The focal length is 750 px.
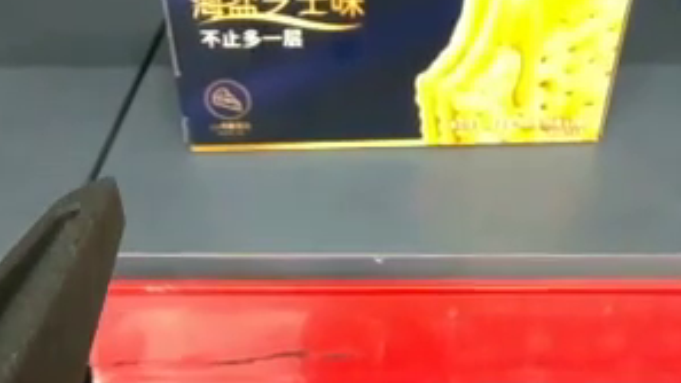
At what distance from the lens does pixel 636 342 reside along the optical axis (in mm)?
250

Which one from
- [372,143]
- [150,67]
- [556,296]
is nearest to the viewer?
[556,296]

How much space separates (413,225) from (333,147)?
0.057m

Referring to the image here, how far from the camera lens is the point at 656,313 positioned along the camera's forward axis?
0.247m

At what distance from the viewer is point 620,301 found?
0.247 metres

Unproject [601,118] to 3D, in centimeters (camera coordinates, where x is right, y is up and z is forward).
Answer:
(10.4, 2.9, 29.7)

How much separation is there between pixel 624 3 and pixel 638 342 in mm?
121

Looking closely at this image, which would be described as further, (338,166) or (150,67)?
(150,67)

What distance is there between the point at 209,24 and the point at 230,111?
0.036 metres

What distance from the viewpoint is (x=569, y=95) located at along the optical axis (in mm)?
290

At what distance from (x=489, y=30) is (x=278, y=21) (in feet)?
0.252

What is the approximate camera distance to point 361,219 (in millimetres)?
268

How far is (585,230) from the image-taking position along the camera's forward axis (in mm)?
259

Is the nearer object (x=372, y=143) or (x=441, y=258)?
(x=441, y=258)

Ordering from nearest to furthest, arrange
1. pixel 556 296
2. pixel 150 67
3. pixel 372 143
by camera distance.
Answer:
pixel 556 296, pixel 372 143, pixel 150 67

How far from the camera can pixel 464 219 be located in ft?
0.876

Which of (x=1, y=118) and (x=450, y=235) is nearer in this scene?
(x=450, y=235)

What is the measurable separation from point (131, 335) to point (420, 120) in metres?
0.135

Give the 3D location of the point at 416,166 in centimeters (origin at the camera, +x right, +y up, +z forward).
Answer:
(3.0, 1.0, 29.4)

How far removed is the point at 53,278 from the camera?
9.9cm

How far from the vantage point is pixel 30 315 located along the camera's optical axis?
9.2 centimetres

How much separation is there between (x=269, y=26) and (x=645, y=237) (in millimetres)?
152

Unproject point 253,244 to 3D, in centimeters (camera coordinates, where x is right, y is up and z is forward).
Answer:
(-3.0, -1.8, 25.8)
